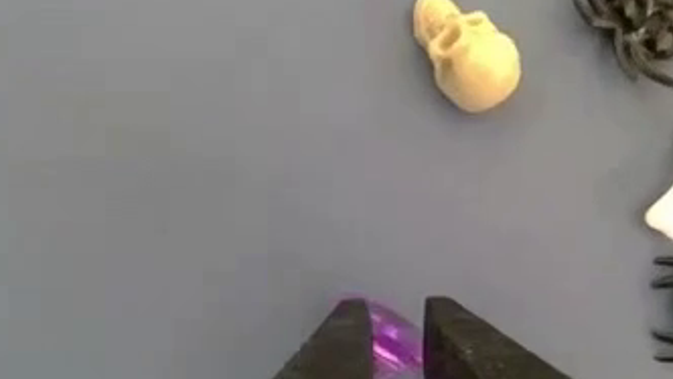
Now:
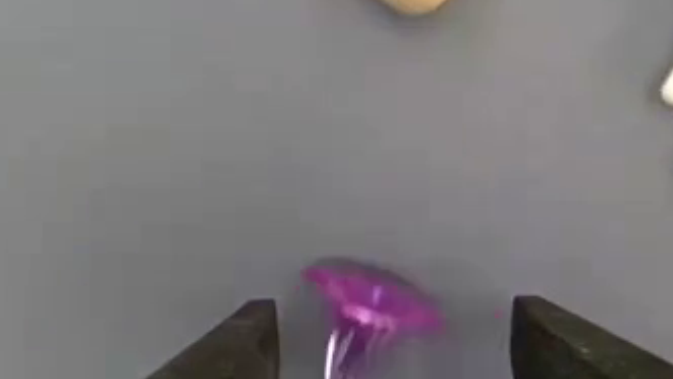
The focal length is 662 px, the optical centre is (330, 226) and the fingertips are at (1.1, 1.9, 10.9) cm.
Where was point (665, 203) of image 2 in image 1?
[630, 307]
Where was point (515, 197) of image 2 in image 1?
[514, 277]
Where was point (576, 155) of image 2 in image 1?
[570, 252]
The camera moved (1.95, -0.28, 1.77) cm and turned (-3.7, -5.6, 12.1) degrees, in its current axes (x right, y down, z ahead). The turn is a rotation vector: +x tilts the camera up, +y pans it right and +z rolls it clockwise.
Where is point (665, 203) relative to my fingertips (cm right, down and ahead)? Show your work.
Same point in image 1: (630, 307)
Lens distortion: small
Corrected for the turn = (630, 307) rotated by (3.7, 5.6, -12.1) degrees = (717, 193)
Shift in x = 717 - 665 = 52 px
Pixels from centre = 717 - 330 = 387 px
Depth = (focal length * move right - pixels from centre * move ahead) / shift = (662 * 1.95 - 387 * 1.77) / 52 = (1290.9 - 684.99) / 52 = 605.91 / 52 = 11.7 cm
Right of the camera = (x - centre x) * depth / focal length = (665 - 330) * 11.7 / 662 = 5.9 cm
Down from the camera = (y - centre y) * depth / focal length = (203 - 226) * 11.7 / 662 = -0.4 cm
Offset = (right, down, depth) - fingertips = (5.9, -0.4, 11.7) - (1.1, 1.9, 10.9) = (4.8, -2.3, 0.8) cm
Would the fingertips close on that exact spot? no
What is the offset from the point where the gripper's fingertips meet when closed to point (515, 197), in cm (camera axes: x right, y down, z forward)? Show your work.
Same point in image 1: (514, 277)
Lens distortion: small
Corrected for the turn = (514, 277) rotated by (3.7, 5.6, -12.1) degrees = (588, 188)
Shift in x = 588 - 515 = 73 px
Pixels from centre = 588 - 330 = 258 px
Depth = (focal length * move right - pixels from centre * move ahead) / shift = (662 * 1.95 - 258 * 1.77) / 73 = (1290.9 - 456.66) / 73 = 834.24 / 73 = 11.4 cm
Right of the camera = (x - centre x) * depth / focal length = (515 - 330) * 11.4 / 662 = 3.2 cm
Down from the camera = (y - centre y) * depth / focal length = (197 - 226) * 11.4 / 662 = -0.5 cm
Offset = (right, down, depth) - fingertips = (3.2, -0.5, 11.4) - (1.1, 1.9, 10.9) = (2.1, -2.4, 0.5) cm
Would the fingertips close on that exact spot? no
